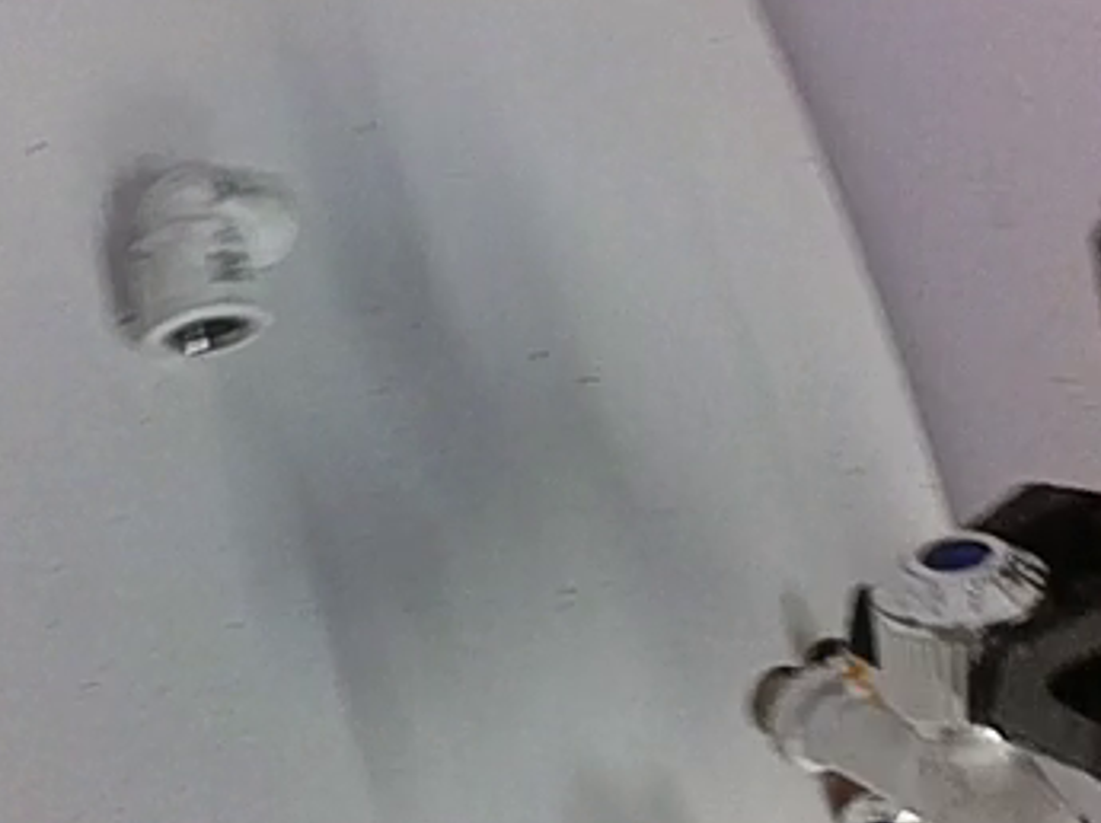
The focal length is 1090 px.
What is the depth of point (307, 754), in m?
0.307
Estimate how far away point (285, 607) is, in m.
0.319
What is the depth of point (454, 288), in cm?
42.2
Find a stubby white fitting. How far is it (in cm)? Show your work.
Position in the image: (215, 224)
Edges: (190, 357), (224, 168)
Size in the image = √((224 − 190)² + (357 − 168)²) = 192 px
Physical size ≈ 5.8 cm
Depth = focal length × physical size / size in the image = 1090 × 5.8 / 192 = 32.9 cm
